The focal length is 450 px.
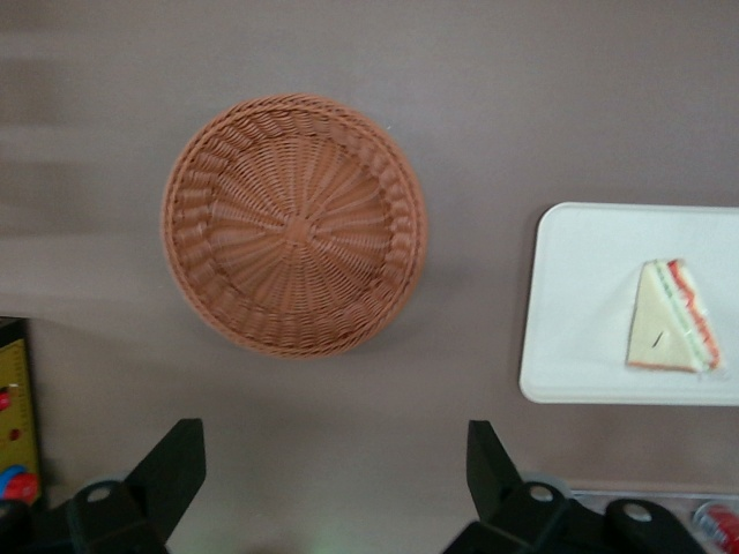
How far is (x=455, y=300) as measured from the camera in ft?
1.879

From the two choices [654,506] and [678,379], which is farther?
[678,379]

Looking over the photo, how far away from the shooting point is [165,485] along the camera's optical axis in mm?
120

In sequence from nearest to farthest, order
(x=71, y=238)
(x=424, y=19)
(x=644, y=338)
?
(x=424, y=19), (x=71, y=238), (x=644, y=338)

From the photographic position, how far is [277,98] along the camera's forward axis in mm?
459

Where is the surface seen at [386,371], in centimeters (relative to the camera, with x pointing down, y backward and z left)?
(11.6, -59.3, -1.8)

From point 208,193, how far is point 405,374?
334 mm

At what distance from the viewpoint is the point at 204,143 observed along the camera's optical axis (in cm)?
47.3

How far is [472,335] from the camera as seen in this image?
0.584 m

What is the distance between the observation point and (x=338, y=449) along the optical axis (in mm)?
620

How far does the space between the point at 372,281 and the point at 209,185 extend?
220mm

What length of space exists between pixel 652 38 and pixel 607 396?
0.443 m

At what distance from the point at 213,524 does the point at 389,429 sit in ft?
0.972

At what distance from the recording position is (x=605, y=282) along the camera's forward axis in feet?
1.868

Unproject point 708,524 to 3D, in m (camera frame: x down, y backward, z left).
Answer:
(0.342, -0.633, -0.475)

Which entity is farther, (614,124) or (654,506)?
(614,124)

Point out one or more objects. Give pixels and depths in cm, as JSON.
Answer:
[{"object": "cream tray", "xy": [577, 300], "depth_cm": 57.4}, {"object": "sandwich", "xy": [676, 317], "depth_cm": 56.7}, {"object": "reddish-brown wicker basket", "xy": [295, 225], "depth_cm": 53.0}]

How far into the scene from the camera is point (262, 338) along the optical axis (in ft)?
1.744
